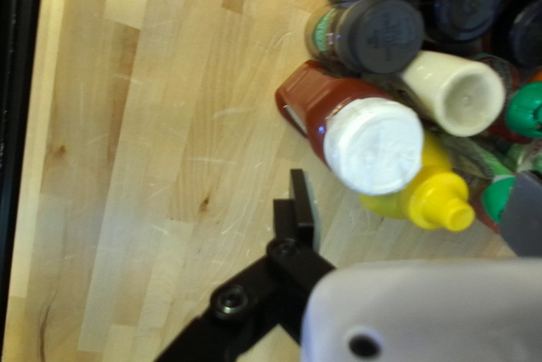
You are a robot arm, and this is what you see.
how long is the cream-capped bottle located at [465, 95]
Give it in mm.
It comes to about 58 mm.
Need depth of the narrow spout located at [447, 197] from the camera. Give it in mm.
I'd estimate 214 mm.
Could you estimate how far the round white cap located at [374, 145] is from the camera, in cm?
Maybe 18.9 cm.
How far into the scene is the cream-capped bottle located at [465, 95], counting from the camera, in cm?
Around 20.3 cm.
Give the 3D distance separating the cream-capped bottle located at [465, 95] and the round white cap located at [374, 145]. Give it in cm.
About 6.5 cm, straight-line.
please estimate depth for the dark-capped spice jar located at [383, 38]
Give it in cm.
20.4 cm.
